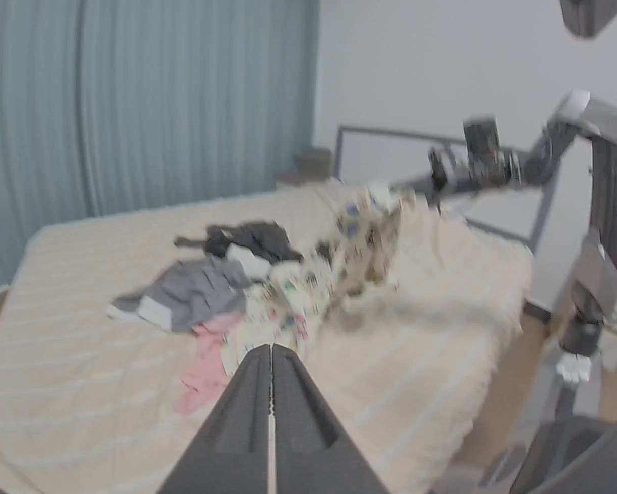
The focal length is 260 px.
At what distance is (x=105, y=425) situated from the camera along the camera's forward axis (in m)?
0.31

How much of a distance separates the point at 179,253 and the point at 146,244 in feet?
0.55

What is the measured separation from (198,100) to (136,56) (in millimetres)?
455

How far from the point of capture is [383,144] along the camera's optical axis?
1.65 meters

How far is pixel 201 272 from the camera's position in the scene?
1.984ft

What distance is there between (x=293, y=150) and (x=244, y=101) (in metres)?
0.63

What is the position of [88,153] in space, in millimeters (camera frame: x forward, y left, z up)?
(1021, 1158, 469)

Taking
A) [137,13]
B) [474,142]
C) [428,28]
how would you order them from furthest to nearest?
1. [428,28]
2. [137,13]
3. [474,142]

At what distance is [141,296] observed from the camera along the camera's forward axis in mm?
582

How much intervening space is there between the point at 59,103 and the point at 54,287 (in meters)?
1.00

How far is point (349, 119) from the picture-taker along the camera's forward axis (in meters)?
1.81

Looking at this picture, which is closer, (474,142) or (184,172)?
(474,142)

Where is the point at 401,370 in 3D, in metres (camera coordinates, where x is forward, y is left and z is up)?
(0.516, -0.196, -0.256)

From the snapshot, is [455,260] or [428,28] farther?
[428,28]

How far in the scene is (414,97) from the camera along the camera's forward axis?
140.4 centimetres

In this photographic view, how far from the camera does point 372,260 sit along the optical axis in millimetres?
461

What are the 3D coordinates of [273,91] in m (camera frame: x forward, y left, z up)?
(1.691, 0.236, 1.131)

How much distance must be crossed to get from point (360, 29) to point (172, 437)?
2.25 meters

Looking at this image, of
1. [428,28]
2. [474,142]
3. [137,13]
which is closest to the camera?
[474,142]

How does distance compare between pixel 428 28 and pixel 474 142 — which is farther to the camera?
pixel 428 28

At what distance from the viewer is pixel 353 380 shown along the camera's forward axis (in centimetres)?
49.1

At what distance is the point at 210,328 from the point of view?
503 millimetres

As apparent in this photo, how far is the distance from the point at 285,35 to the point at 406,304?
195.1 centimetres
